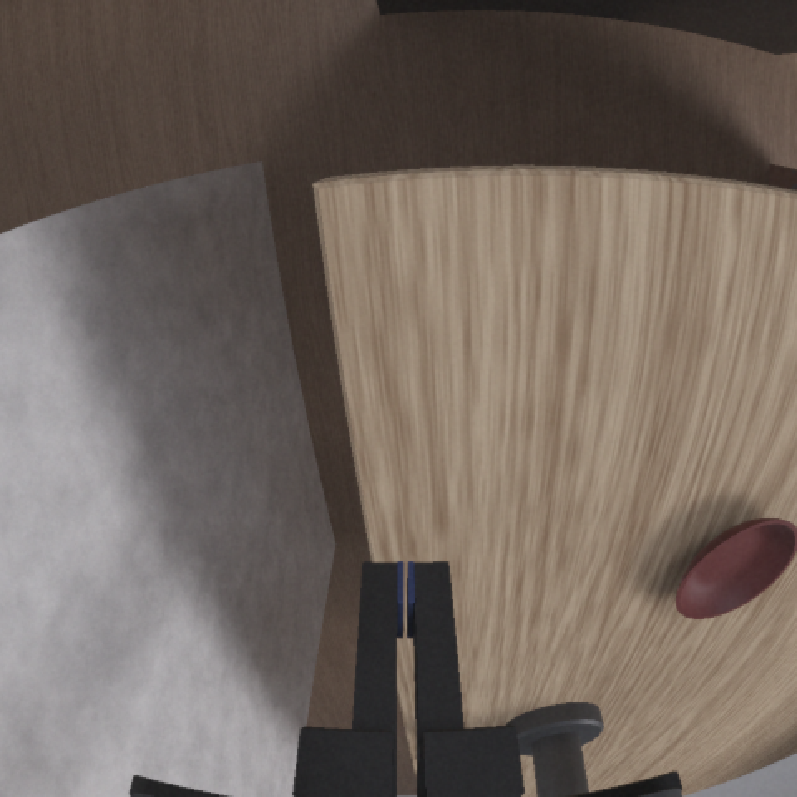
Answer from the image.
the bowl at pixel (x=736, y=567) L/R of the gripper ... right
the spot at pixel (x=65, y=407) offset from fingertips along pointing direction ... 22.7 centimetres
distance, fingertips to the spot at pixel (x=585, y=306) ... 11.5 centimetres
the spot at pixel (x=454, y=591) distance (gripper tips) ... 12.6 centimetres
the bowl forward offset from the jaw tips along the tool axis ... 6.0 centimetres
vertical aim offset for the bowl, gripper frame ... down by 9.4 centimetres
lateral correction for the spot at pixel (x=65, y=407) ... left by 30.9 centimetres
